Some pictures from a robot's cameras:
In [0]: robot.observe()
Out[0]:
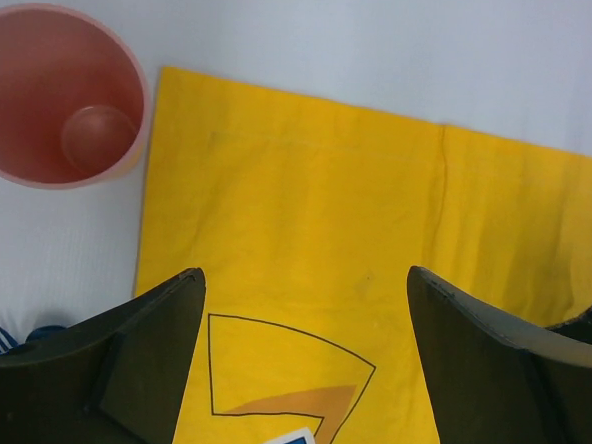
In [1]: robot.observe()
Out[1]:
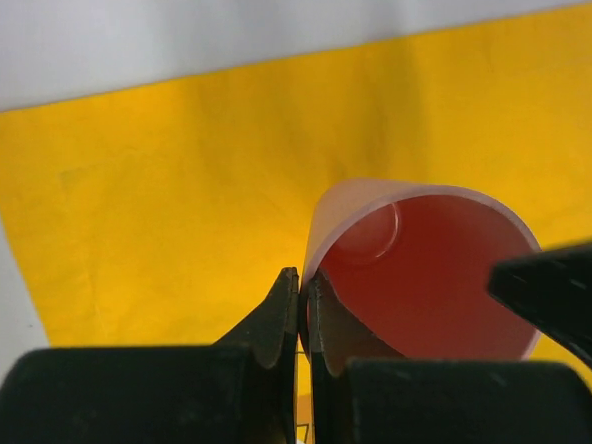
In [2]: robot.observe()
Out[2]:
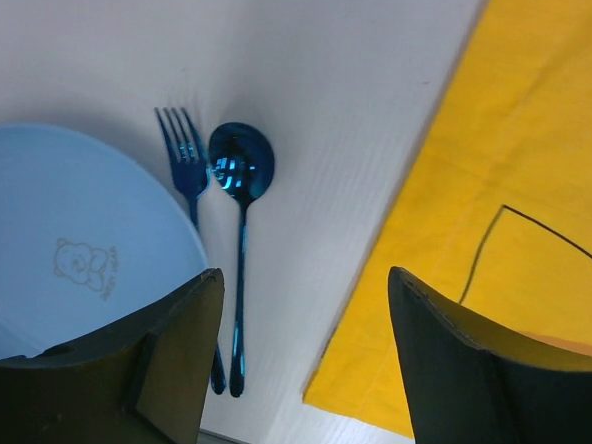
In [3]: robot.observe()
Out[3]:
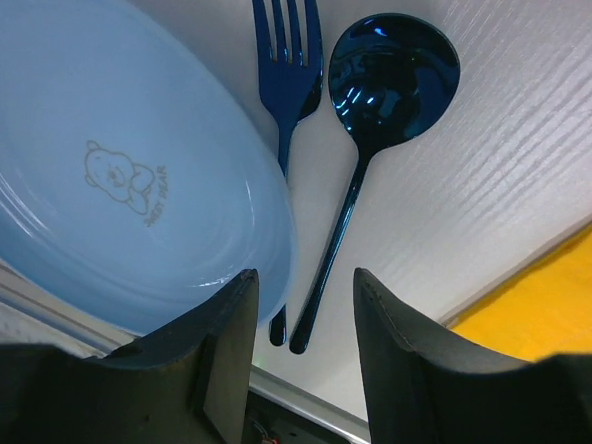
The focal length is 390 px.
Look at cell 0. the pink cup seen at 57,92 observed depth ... 26.0 cm
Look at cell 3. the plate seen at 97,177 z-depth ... 20.6 cm
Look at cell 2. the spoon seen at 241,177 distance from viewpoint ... 22.9 cm
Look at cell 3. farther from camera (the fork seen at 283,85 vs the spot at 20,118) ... The spot at 20,118
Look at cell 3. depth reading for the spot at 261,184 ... 17.7 cm
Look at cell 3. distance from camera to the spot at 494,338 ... 19.2 cm
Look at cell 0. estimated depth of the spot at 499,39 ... 41.5 cm
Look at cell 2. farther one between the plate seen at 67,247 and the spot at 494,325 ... The plate seen at 67,247
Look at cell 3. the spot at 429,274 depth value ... 18.1 cm
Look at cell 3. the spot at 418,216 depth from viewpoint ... 16.3 cm
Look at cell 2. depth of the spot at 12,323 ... 28.7 cm
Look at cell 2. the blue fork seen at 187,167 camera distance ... 24.4 cm
